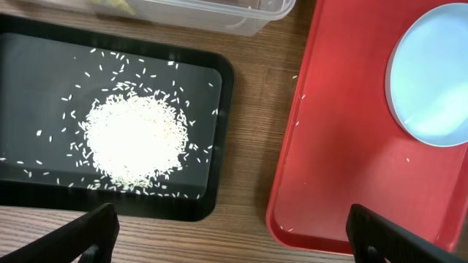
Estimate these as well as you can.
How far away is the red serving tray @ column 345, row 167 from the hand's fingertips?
0.278 meters
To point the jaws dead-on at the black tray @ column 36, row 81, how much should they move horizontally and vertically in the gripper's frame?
left 0.219 meters, up 0.008 meters
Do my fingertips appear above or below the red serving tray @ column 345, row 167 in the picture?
below
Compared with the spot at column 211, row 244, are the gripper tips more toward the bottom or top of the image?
top
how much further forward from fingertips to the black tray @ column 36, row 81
0.188 meters
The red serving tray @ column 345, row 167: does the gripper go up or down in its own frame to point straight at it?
down
